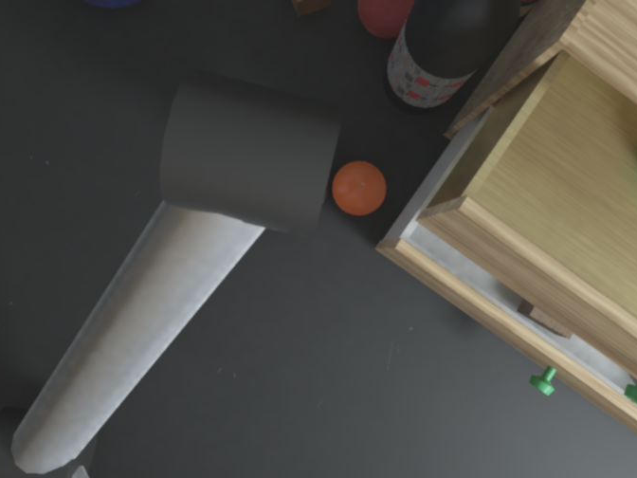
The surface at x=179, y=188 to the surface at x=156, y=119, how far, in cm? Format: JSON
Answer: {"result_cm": 41.5}
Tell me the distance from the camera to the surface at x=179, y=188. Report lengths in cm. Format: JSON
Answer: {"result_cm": 33.6}
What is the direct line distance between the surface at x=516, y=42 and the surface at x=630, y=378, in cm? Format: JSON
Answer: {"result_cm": 43.8}
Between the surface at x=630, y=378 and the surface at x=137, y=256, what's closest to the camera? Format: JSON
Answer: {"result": "surface at x=137, y=256"}
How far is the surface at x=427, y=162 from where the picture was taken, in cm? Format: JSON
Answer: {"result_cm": 72.6}
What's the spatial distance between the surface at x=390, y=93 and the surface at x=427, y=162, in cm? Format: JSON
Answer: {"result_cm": 9.7}
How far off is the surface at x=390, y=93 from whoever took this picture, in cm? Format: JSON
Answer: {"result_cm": 70.7}
